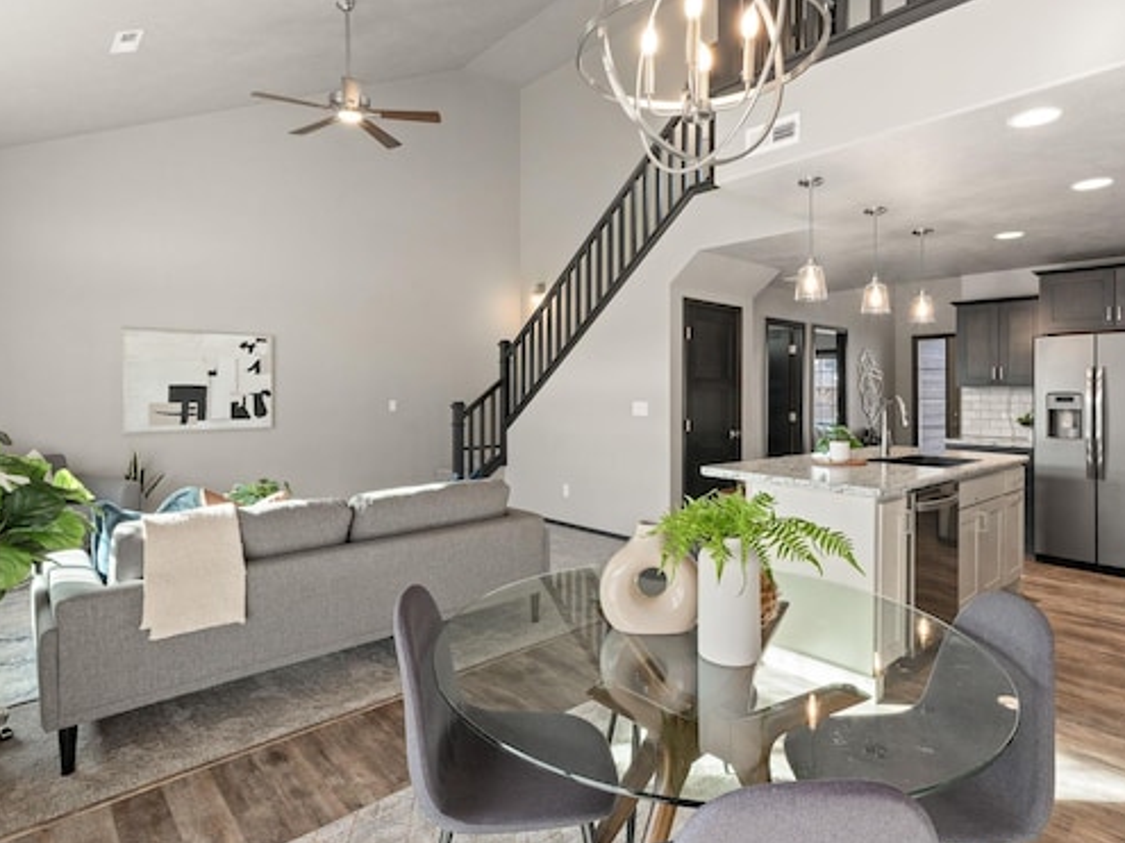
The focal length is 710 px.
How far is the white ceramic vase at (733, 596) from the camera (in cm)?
155.6
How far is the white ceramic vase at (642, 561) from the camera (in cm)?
173.9
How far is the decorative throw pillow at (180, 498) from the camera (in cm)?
362.5
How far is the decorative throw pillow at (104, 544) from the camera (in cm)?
304.4
